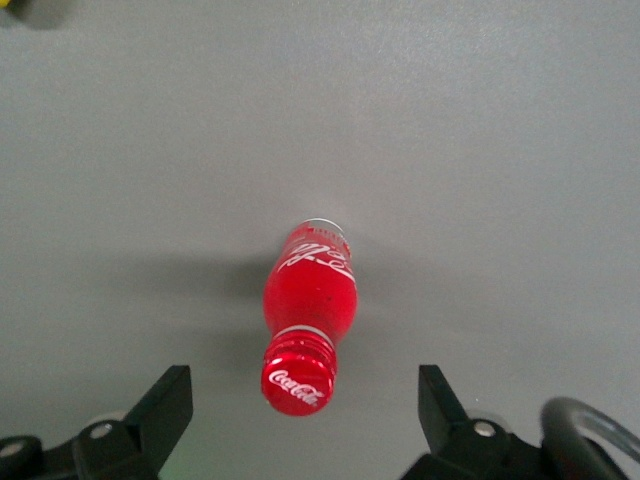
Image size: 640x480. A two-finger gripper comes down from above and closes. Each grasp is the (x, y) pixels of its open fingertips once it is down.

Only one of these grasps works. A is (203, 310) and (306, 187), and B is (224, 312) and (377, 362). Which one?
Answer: B

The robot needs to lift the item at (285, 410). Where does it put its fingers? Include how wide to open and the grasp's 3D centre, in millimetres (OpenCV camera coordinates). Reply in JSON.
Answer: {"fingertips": [[242, 328], [363, 331]], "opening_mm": 47, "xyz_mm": [-8, 35, 150]}

